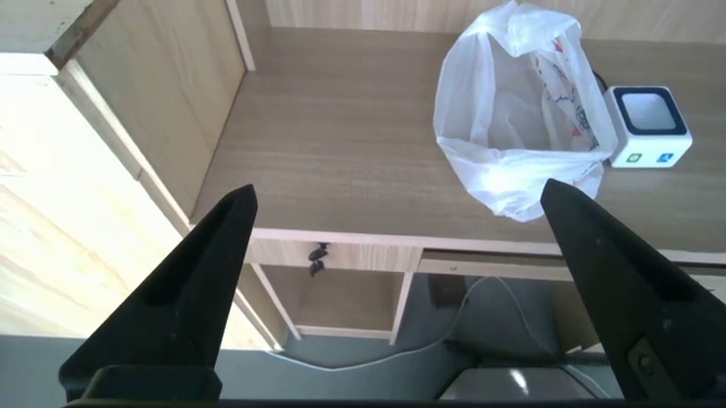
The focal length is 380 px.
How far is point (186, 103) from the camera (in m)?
0.471
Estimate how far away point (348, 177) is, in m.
0.536
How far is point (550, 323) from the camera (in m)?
1.109
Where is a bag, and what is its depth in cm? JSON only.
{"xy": [523, 125], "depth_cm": 58.1}
